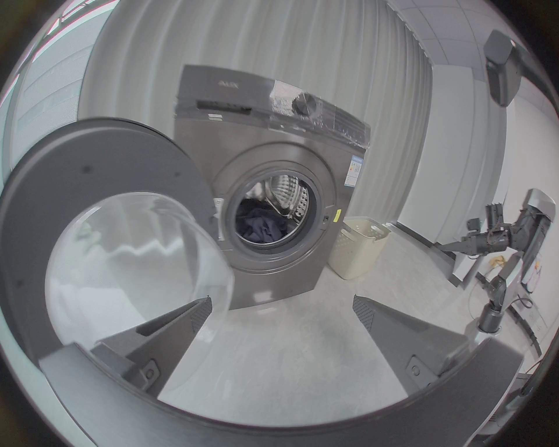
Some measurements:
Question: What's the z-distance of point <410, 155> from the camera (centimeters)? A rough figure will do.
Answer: About 149cm

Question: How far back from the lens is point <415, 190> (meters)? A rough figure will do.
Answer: About 1.80m

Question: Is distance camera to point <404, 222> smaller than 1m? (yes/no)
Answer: No

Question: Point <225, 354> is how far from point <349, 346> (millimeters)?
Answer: About 530mm

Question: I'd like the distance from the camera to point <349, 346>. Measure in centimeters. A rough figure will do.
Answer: About 52cm

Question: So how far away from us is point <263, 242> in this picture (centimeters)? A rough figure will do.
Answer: About 58cm

